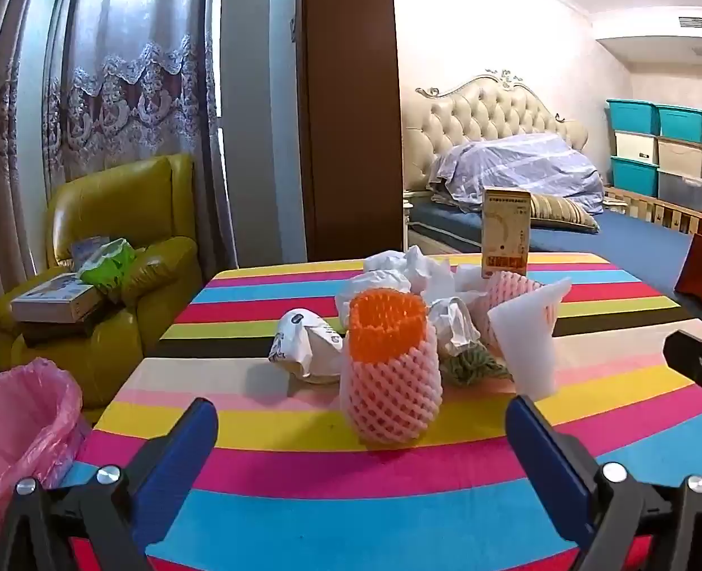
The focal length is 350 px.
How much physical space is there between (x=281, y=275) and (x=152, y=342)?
649 millimetres

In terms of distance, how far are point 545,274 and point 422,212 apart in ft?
4.987

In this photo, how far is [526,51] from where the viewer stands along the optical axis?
2.060m

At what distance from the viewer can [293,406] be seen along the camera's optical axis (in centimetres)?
27.5

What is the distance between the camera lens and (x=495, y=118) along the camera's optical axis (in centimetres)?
207.7

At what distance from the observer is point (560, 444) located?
74 millimetres

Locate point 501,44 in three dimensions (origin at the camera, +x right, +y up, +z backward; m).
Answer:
(1.129, 1.882, -2.002)

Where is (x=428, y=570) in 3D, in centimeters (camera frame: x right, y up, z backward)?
(4.0, -15.2, -13.5)

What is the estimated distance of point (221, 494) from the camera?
0.189 m

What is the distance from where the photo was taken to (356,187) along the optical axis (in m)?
0.888

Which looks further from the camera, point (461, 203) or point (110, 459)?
point (461, 203)

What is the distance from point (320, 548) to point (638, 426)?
264 millimetres

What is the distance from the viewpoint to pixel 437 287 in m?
0.364

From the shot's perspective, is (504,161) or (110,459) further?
(504,161)

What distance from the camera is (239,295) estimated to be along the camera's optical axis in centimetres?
51.1

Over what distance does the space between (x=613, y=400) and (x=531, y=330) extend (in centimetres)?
12.0

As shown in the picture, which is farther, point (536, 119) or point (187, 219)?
point (536, 119)

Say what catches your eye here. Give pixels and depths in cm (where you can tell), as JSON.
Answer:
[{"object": "white foam sleeve", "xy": [526, 343], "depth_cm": 23.6}, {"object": "upright yellow carton", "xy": [504, 233], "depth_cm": 33.2}, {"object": "pink liner", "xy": [3, 433]}, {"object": "printed paper wrapper", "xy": [306, 346], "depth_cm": 29.5}, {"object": "yellow armchair", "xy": [110, 282], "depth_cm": 102.5}, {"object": "striped cloth", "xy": [363, 523], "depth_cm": 16.9}]
